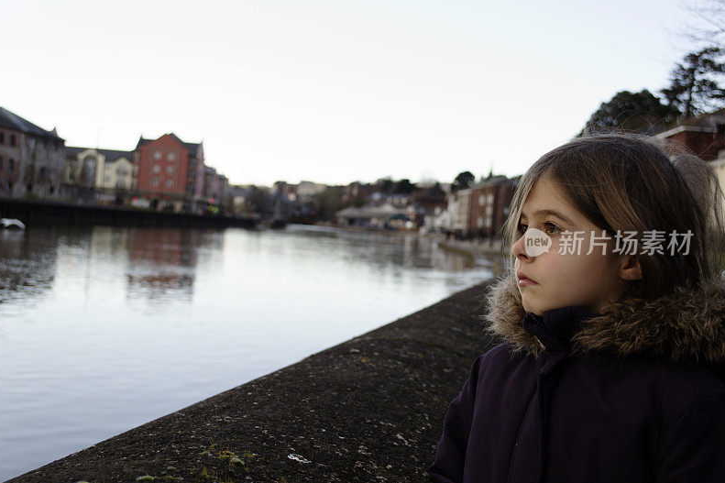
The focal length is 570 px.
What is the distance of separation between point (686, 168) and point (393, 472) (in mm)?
1576

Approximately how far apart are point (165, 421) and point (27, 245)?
72.4 feet

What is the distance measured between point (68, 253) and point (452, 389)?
61.9 feet

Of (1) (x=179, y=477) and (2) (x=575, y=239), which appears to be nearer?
(2) (x=575, y=239)

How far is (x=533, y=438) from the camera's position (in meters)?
1.42

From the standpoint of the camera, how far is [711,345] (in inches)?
51.7

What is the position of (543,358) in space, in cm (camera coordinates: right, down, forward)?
(49, 32, 155)

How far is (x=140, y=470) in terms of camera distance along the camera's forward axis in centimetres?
197

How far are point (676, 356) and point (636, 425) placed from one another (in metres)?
0.19

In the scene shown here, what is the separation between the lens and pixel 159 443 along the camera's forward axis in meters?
2.28

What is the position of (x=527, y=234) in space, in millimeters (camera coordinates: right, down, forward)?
(452, -20, 1567)

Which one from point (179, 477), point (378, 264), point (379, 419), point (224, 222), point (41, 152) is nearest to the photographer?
point (179, 477)

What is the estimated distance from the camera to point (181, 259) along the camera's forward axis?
20483 mm

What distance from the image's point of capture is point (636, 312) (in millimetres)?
1413

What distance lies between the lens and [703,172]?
1537mm

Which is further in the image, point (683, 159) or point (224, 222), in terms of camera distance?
point (224, 222)

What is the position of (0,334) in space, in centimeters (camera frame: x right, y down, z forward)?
(-465, 120, 733)

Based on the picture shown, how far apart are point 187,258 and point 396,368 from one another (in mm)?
18413

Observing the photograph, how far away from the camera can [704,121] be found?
76.5 ft

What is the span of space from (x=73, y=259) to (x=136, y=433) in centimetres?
1681

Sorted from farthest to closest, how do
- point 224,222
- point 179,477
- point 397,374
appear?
1. point 224,222
2. point 397,374
3. point 179,477

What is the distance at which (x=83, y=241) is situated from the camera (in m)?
26.2
